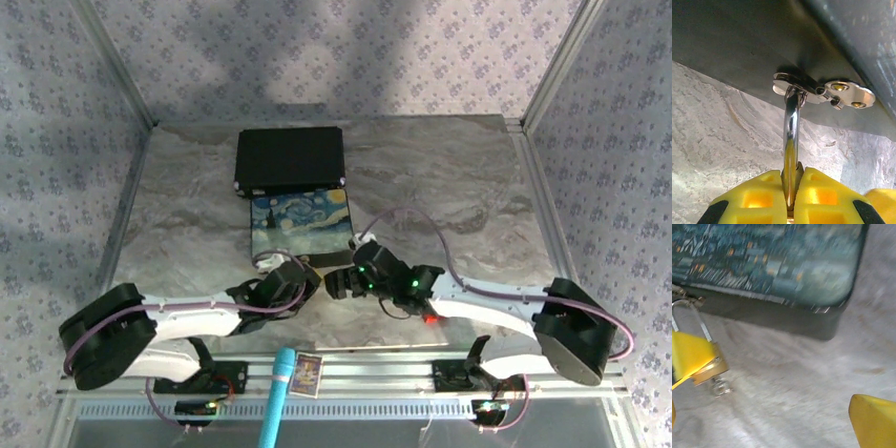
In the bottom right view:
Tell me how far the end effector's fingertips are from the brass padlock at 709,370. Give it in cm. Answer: 6.6 centimeters
